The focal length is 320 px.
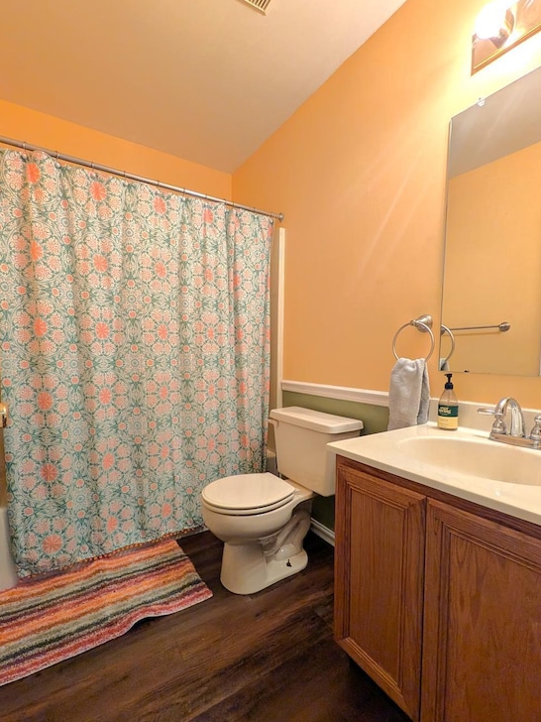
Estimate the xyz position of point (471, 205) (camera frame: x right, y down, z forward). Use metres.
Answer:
(0.71, -0.54, 1.18)

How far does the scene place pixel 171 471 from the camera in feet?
5.88

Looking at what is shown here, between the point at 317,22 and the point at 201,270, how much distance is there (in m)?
1.17

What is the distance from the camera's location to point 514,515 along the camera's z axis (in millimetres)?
602

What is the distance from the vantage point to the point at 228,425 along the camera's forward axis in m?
1.99

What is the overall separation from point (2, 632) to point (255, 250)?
7.10ft

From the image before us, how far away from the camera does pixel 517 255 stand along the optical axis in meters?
1.08

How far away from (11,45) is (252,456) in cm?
237

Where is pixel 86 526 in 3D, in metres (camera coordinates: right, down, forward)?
(-0.94, 0.85, 1.59)

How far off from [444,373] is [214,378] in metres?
1.23

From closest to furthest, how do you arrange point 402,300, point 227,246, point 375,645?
point 375,645 → point 402,300 → point 227,246

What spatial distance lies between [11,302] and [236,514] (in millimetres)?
1343

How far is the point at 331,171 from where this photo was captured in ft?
5.72

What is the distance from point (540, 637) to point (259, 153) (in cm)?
266

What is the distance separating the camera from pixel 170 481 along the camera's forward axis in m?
1.79

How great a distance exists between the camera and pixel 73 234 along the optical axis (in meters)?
1.57

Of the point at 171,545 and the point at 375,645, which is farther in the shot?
the point at 171,545

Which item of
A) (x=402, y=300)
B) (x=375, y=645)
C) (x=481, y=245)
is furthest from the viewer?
(x=402, y=300)

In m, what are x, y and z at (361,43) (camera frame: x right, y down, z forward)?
(0.41, -1.43, 1.56)

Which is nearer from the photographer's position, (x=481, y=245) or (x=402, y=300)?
(x=481, y=245)

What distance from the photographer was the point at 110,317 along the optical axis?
1657 mm

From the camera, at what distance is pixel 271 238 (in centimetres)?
215

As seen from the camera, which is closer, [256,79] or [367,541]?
[367,541]
